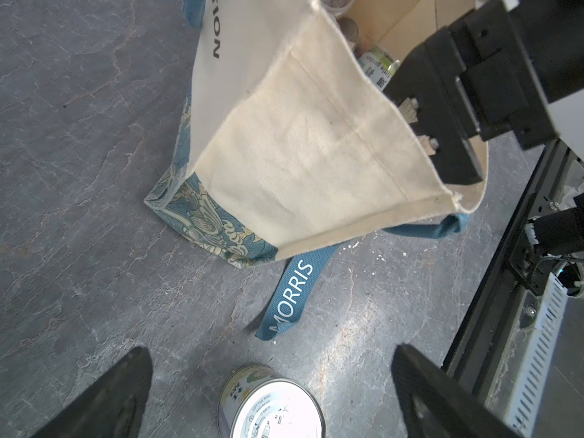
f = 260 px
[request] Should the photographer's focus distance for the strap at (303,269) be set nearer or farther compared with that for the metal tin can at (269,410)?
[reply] farther
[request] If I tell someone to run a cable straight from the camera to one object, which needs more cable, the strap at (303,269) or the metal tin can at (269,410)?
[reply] the strap
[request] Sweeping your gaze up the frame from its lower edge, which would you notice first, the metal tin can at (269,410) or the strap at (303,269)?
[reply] the metal tin can
